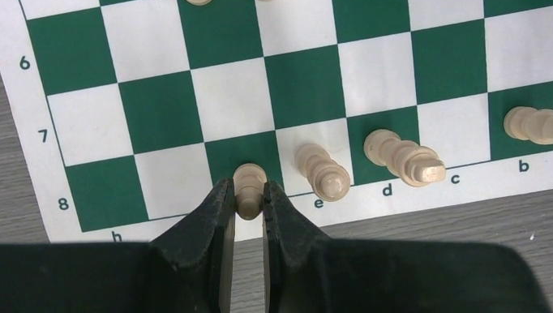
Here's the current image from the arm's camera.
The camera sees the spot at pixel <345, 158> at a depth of 18.7 centimetres.
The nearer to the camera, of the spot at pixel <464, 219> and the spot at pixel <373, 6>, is the spot at pixel <373, 6>.
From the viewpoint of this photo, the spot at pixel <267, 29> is 16.9 centimetres away.
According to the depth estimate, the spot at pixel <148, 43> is 16.5 centimetres from the camera.
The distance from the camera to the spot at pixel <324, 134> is 18.3 centimetres.
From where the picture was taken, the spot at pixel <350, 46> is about 17.5 centimetres away.
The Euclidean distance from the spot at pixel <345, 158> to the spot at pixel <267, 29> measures 7.7 centimetres.
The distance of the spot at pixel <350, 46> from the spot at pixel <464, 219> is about 11.4 centimetres.
